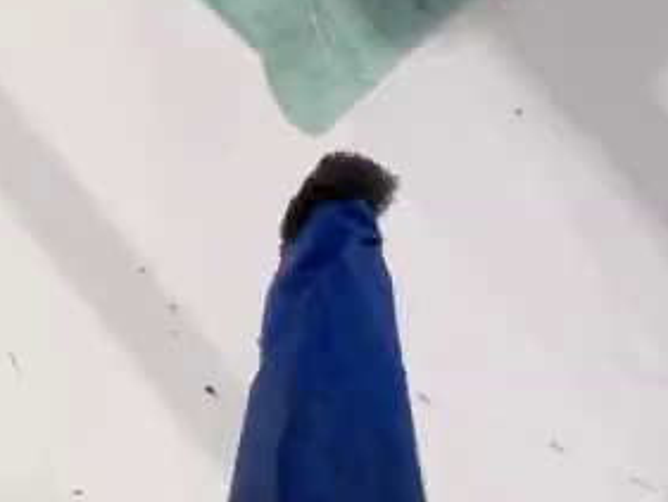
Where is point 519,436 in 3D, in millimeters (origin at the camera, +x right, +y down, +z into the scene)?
(44, 45, 280)

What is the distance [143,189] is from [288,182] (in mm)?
50

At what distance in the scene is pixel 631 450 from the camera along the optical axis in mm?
267

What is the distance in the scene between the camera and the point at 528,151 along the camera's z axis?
0.24 m

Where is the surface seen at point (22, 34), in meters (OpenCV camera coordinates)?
(-0.083, -0.058, 0.311)

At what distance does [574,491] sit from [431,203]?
79mm

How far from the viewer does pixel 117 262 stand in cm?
33.4

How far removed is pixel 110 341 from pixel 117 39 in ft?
0.33

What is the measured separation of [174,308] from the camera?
1.083ft

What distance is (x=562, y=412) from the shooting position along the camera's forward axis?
0.889 feet

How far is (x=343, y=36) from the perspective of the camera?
0.841 ft

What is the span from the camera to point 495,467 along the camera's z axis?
28.9 cm

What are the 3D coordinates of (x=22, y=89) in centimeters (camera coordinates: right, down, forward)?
(-8.6, -4.5, 32.0)

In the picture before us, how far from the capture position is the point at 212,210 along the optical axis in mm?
305

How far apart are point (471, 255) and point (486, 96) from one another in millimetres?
38

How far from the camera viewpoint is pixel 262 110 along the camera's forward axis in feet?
0.92

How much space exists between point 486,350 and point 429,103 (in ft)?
0.20
